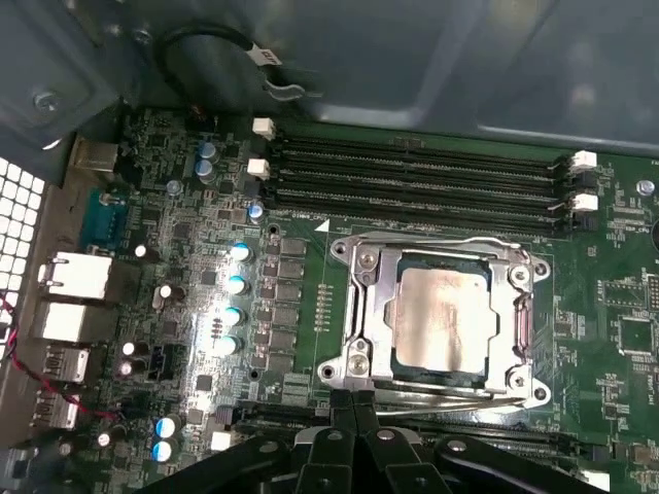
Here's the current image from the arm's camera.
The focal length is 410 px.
the cpu cover at [515, 308] depth from viewpoint	181 mm
the green motherboard at [299, 340] depth from viewpoint	182 mm
point [299, 100] camera depth	193 mm
depth reading for point [230, 53]	161 mm
